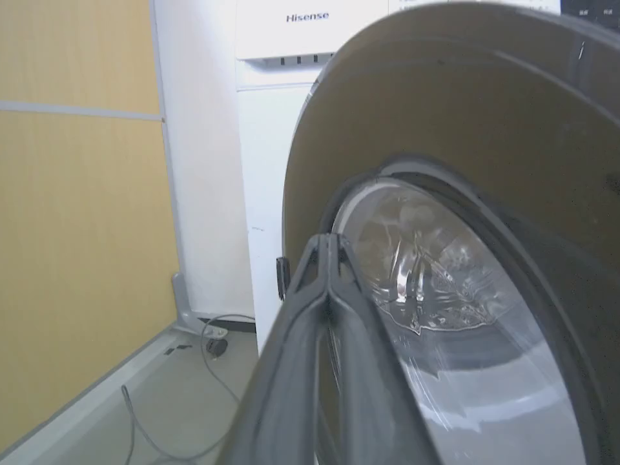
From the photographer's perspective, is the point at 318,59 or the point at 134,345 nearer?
the point at 318,59

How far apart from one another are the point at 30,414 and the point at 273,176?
0.805m

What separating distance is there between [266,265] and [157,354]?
2.788 ft

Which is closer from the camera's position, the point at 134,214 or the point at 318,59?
the point at 318,59

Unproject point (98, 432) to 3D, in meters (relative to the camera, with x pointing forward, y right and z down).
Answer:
(0.810, -0.528, 0.500)

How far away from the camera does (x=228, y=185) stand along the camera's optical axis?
1.033 meters

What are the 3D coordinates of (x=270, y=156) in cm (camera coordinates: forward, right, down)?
(43.8, -5.5, -10.4)

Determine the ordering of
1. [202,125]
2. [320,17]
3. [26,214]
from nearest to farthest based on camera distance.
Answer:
1. [320,17]
2. [26,214]
3. [202,125]

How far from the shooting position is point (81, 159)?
0.790 meters

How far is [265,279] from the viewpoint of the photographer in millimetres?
490

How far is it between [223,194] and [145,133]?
28.3cm

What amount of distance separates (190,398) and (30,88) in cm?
83.8

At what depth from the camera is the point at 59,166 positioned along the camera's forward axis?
745 millimetres

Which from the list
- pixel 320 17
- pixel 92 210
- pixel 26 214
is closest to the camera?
pixel 320 17

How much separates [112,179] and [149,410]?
2.054 feet

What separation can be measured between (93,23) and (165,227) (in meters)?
0.582

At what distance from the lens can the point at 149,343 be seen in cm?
104.1

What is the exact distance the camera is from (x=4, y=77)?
625 mm

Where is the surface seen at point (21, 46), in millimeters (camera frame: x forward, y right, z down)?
(642, -592, -381)

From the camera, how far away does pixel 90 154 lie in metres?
0.809

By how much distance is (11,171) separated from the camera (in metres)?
0.658

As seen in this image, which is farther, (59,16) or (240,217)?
(240,217)

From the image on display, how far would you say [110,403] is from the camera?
90.5 centimetres
